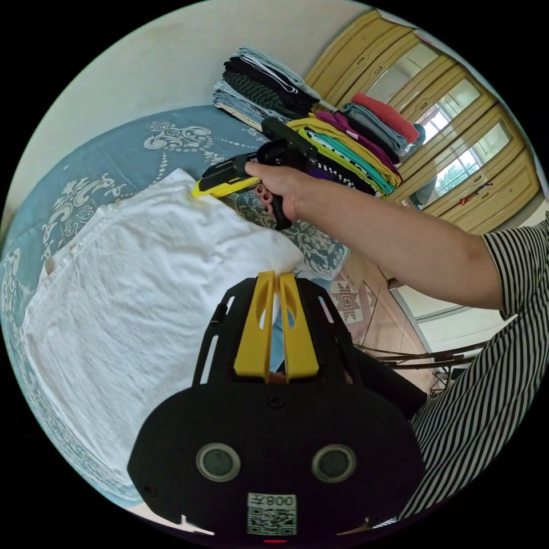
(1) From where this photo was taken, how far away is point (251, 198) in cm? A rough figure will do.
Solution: 36
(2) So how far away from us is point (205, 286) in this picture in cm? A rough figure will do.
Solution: 24
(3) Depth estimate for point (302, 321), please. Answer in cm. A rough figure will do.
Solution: 8
